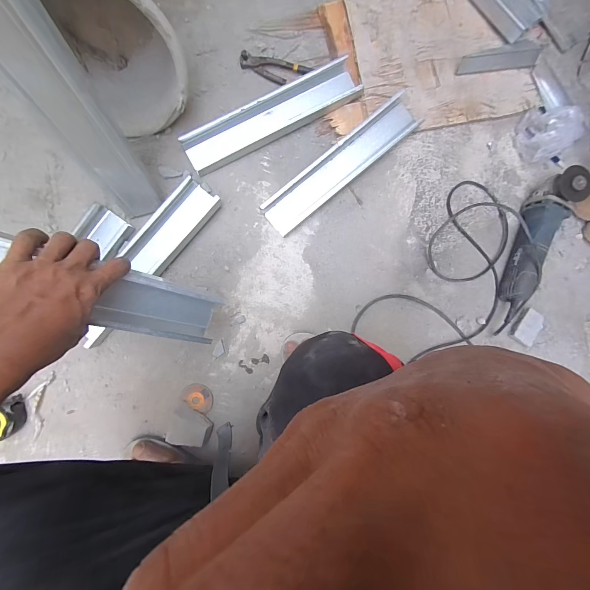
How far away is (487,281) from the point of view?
652mm

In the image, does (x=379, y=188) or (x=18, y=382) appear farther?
(x=379, y=188)

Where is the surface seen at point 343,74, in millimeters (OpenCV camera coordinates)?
(102, -463, 622)

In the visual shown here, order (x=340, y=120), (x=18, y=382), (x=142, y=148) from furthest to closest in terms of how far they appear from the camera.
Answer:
(x=340, y=120), (x=142, y=148), (x=18, y=382)

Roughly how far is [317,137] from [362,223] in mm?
211

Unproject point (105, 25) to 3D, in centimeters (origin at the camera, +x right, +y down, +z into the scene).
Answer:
(-34.4, -48.8, 53.5)

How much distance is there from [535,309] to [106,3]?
1033 millimetres

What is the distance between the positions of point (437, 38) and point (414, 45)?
58 millimetres

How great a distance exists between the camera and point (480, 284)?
65.3 cm

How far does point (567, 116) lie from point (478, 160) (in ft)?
0.56

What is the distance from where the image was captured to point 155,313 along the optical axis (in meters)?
0.42

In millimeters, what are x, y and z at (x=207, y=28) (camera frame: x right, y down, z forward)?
(-182, -555, 616)

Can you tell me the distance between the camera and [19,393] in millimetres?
560

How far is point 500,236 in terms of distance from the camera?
0.65 metres

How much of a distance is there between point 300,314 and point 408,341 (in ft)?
0.78

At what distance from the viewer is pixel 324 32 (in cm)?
64.0

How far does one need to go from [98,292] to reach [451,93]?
2.548 ft

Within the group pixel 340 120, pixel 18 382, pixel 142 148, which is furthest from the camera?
pixel 340 120

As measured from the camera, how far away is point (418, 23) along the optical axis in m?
0.64

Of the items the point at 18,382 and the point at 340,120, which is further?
the point at 340,120

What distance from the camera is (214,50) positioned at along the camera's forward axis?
0.62 m

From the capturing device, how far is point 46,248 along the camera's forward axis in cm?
29.4
